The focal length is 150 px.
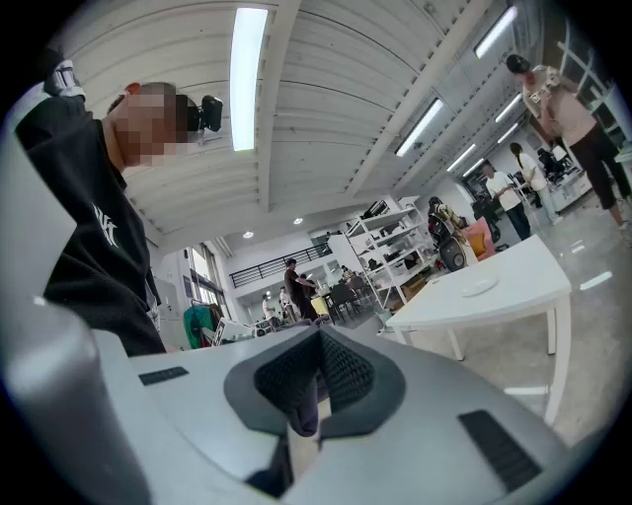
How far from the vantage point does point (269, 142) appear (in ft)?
4.784

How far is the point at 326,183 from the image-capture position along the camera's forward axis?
3.012 metres

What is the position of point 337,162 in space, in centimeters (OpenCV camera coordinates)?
(34.8, -168.0, 252.6)

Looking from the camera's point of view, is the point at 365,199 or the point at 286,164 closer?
the point at 286,164

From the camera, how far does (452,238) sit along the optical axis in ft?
5.203

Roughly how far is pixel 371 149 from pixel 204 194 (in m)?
3.035

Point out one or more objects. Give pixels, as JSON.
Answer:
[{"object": "plate", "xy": [481, 287]}]

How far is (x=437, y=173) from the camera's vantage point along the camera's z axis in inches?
178.15

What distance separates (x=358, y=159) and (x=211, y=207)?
9.441ft

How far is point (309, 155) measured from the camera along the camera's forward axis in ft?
7.017

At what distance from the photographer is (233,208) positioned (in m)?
2.429

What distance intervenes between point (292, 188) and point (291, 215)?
0.525 meters

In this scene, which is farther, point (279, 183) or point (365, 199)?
point (365, 199)

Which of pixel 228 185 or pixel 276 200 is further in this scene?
pixel 276 200

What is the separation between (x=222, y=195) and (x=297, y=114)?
161.4 centimetres

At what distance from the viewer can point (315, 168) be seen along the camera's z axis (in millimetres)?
2462

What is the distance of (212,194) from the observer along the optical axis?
1928mm

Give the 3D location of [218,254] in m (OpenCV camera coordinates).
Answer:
(-5.004, 0.146, 6.667)
